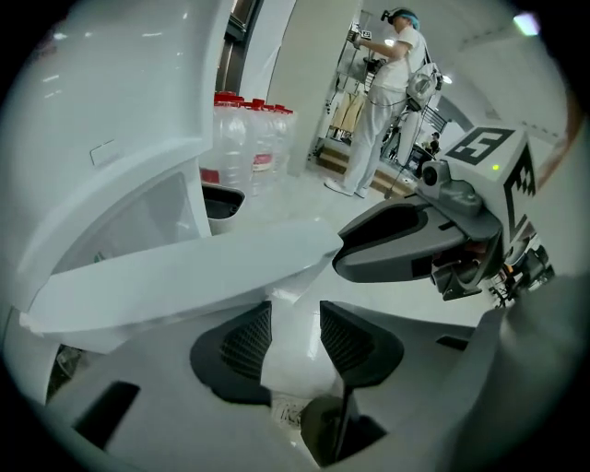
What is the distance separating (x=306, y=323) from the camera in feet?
1.344

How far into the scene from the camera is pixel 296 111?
2.658 ft

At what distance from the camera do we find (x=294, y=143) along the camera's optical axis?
96.9 cm

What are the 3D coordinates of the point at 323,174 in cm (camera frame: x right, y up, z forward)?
(31.2, 62.7, 141.0)

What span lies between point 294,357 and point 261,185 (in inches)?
33.34

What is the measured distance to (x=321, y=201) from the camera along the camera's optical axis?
97.5 centimetres

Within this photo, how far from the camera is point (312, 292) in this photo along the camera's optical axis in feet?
1.605

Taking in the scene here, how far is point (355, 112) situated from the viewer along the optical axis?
1.738m

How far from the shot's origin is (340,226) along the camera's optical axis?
82.3 centimetres

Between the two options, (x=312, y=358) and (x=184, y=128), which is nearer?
(x=184, y=128)

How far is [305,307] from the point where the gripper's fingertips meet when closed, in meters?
0.396

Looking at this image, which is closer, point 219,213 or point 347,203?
point 219,213

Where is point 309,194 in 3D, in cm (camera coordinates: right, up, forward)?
(11.3, 28.1, 100.1)

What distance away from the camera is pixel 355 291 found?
0.529 meters

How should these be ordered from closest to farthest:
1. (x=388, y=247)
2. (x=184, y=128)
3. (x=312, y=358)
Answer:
(x=388, y=247)
(x=184, y=128)
(x=312, y=358)

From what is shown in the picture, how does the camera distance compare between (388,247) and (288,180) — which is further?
(288,180)

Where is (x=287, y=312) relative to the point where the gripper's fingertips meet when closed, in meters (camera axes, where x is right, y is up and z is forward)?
(-0.030, -0.208, 0.312)

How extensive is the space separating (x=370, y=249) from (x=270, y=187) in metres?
0.913

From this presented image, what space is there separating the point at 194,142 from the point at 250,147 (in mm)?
411

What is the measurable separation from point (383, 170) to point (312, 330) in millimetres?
2064

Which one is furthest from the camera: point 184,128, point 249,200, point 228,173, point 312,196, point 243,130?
point 312,196

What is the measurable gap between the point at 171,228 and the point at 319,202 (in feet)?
2.836

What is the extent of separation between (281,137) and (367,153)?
627 mm

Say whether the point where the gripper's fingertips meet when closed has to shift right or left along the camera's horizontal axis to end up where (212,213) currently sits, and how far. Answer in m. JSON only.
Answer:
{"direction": "left", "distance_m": 0.300}

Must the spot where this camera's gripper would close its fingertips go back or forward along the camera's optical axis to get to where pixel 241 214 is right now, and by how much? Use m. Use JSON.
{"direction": "forward", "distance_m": 0.326}

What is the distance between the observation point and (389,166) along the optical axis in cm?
192.7

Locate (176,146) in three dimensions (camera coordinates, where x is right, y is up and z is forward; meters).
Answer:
(-0.144, 0.107, 0.124)
